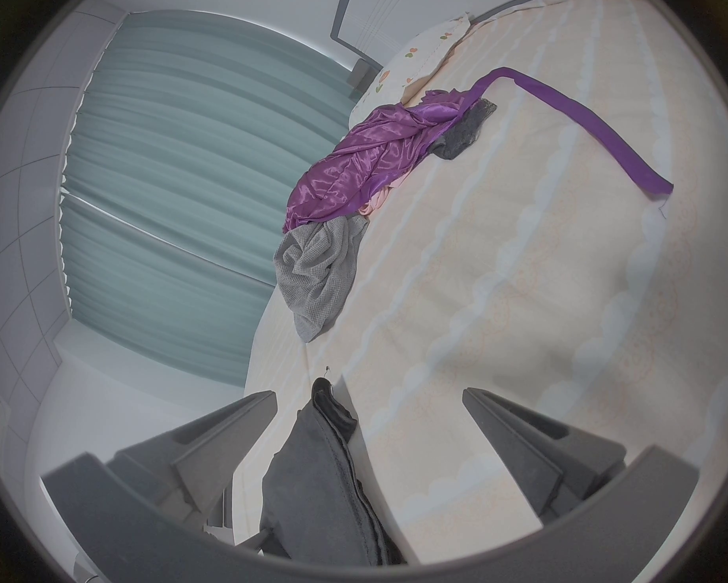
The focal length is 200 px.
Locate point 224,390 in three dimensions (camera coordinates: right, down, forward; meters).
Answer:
(-1.723, 1.211, 2.058)

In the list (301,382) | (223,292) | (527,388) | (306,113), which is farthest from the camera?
(223,292)

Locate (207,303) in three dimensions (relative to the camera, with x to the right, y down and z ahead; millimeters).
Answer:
(-1419, 111, 1580)

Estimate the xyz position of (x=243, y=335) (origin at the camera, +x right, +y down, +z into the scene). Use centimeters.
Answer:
(-121.2, 44.1, 185.7)

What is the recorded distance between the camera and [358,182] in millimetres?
319

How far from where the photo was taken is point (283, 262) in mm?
322

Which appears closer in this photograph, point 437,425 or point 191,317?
point 437,425

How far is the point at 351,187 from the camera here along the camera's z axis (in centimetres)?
32.2

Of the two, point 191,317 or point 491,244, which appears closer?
point 491,244

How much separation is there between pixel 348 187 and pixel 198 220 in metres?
1.53

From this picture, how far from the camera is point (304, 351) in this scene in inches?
14.63

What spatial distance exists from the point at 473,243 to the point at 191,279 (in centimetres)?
201.5

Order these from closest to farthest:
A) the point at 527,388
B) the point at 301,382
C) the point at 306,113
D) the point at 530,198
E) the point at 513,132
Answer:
the point at 527,388
the point at 530,198
the point at 513,132
the point at 301,382
the point at 306,113

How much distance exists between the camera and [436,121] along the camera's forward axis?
0.743ft

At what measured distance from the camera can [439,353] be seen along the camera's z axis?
13.9 cm

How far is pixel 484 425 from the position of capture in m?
0.07

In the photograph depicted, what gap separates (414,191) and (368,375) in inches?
9.10

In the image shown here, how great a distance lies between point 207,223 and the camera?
124.6 cm

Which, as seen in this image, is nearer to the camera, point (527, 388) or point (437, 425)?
point (527, 388)

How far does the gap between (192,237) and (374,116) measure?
5.454 feet

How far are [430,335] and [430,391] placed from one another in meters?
0.04

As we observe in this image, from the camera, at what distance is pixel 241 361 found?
2023 mm

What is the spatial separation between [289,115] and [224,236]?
3.195ft
